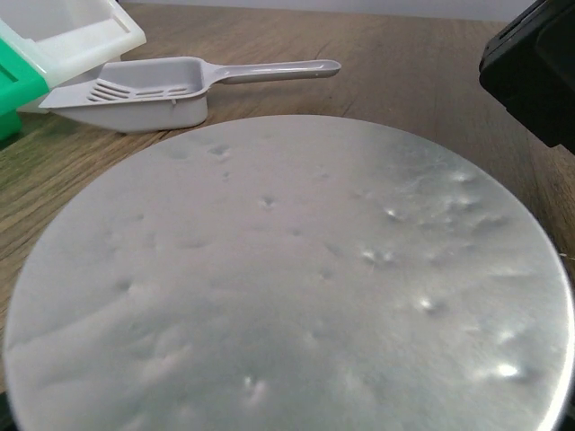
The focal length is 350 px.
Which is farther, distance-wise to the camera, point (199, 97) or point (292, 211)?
point (199, 97)

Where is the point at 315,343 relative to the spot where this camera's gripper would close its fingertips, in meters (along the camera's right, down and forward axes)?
(0.003, -0.017, -0.045)

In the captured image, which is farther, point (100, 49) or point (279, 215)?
point (100, 49)

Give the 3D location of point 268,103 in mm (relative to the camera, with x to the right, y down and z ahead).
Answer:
(-16, -80, 244)

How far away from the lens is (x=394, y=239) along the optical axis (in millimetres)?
61

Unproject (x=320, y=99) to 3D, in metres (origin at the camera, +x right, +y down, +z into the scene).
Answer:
(0.021, -0.086, 0.253)

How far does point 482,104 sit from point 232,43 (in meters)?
0.24

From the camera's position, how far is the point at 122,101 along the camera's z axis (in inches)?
8.29

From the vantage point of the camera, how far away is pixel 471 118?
0.24 m

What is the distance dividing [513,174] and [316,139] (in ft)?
0.52

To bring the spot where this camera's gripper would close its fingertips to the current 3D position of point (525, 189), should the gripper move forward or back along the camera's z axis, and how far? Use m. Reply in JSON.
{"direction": "forward", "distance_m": 0.085}

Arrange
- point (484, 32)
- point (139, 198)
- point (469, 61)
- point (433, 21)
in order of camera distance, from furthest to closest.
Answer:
point (433, 21) > point (484, 32) > point (469, 61) > point (139, 198)

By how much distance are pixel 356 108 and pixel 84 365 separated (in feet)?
0.76

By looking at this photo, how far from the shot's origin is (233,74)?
0.24 meters

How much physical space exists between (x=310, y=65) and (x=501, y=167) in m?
0.15

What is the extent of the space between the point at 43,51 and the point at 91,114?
0.06 metres

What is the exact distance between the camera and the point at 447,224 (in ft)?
0.21

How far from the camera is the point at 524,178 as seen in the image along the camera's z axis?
18.6 cm

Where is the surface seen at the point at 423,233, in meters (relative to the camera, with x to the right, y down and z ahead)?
(0.023, 0.003, 0.062)

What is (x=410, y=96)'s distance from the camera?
26.0cm

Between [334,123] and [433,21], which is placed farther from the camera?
[433,21]

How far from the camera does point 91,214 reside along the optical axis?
6.6 cm

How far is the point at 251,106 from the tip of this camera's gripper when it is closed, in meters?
0.18

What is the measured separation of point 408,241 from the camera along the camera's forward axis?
6.1 centimetres

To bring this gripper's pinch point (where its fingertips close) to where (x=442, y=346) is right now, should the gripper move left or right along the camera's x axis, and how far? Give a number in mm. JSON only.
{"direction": "right", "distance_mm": 21}

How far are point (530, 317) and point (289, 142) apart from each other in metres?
0.06

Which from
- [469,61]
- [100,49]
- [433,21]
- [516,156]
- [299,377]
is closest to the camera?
[299,377]
